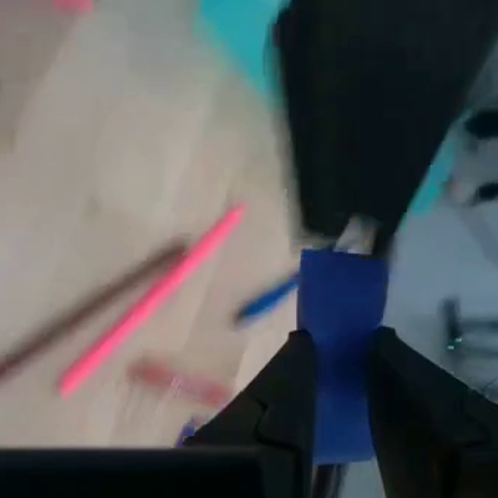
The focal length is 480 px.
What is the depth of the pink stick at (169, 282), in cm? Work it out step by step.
Real size ≈ 16.4 cm
Edge pixels: (59, 392), (244, 209)
Apparent size = √((244 − 59)² + (392 − 209)²) = 260 px
Depth = focal length × real size / apparent size = 480 × 16.4 / 260 = 30.3 cm
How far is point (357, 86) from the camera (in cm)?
8.3
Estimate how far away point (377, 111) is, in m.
0.085
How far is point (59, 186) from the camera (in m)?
0.246
